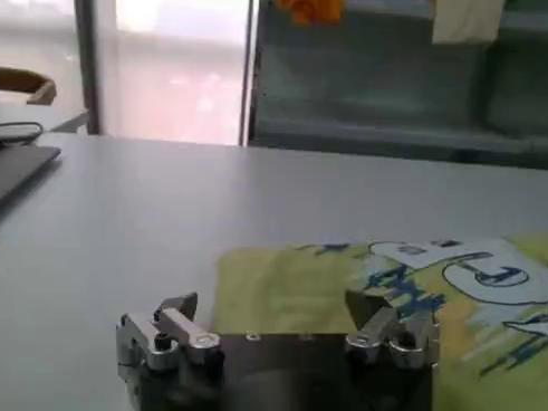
Operator: Please tell me the depth of the surface at (x=332, y=317) as seen from the camera. [millimeters] No need to be exact. Spell it out.
Robot: Two hundred forty-two millimetres.
Operator: How far is the surface at (x=454, y=131) from me, looking through this camera? [millimeters] No need to be exact. Spell it out.
Robot: One thousand two hundred seventy-eight millimetres.
Operator: What depth does the camera see the surface at (x=440, y=217) at? [millimeters] No need to be exact. Spell it out.
Robot: Four hundred twenty-eight millimetres.
Operator: Say the depth of the surface at (x=63, y=114). [millimeters] No need to be exact. Spell it out.
Robot: Six hundred seventy-five millimetres.
Operator: Out of the surface at (x=57, y=223) and the surface at (x=513, y=37), which one is the farther away?
Robot: The surface at (x=513, y=37).
Operator: From the viewpoint of this shot, is the surface at (x=16, y=278) under 600 millimetres away?
Robot: Yes.
